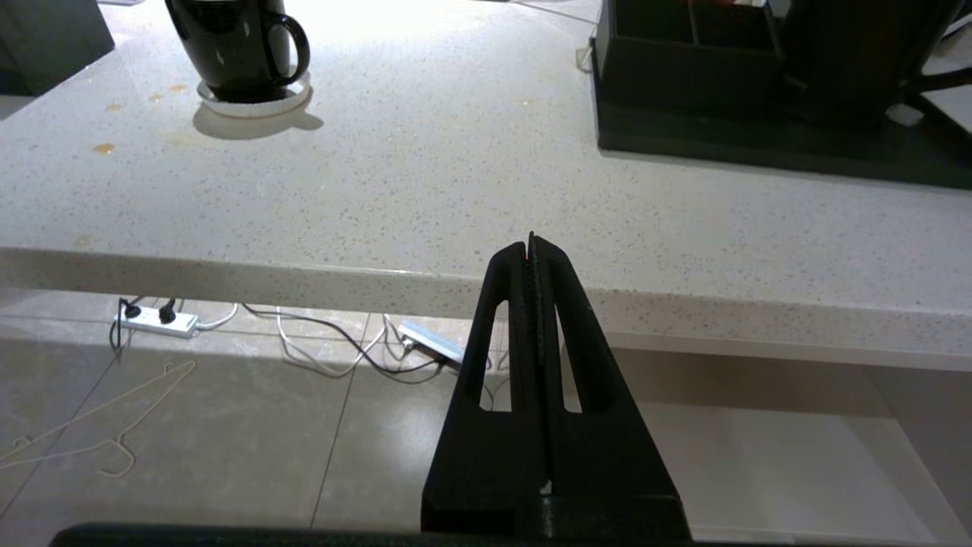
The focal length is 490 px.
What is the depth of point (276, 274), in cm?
29.0
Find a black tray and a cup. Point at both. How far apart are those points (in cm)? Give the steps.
Black tray: at (923, 153), depth ≈ 43.6 cm
Cup: at (234, 31), depth ≈ 38.9 cm
Difference across the image ≈ 59.8 cm
Depth difference = 43.6 - 38.9 = 4.7 cm
Straight-line distance = √(difference across the image² + depth difference²) = √(59.8² + 4.7²) = 60.0 cm
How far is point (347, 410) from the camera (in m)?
1.169
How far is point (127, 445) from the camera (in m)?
1.100
